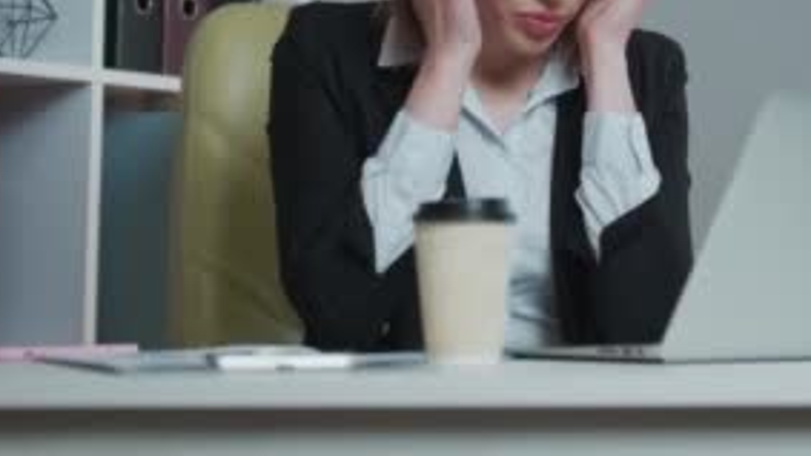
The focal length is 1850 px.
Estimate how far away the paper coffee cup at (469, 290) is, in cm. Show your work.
Edge pixels: (463, 197), (463, 363)
Real span ≈ 10.2 cm
Span in pixels = 363 - 197 = 166 px
Depth = focal length * real span / span in pixels = 1850 * 10.2 / 166 = 113.7 cm
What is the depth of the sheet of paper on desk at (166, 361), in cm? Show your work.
Edge pixels: (33, 361), (301, 352)
Real span ≈ 16.0 cm
Span in pixels = sqrt((301 - 33)^2 + (361 - 352)^2) = 268 px
Depth = focal length * real span / span in pixels = 1850 * 16.0 / 268 = 110.4 cm
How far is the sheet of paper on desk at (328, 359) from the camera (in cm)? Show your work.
Edge pixels: (207, 359), (424, 359)
Real span ≈ 12.6 cm
Span in pixels = 424 - 207 = 217 px
Depth = focal length * real span / span in pixels = 1850 * 12.6 / 217 = 107.4 cm
